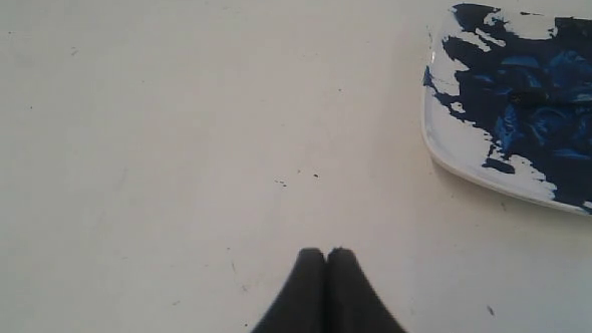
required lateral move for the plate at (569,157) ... right
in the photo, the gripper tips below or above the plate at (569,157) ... below
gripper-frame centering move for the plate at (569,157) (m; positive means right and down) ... [0.161, 0.046]
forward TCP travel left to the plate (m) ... 0.204
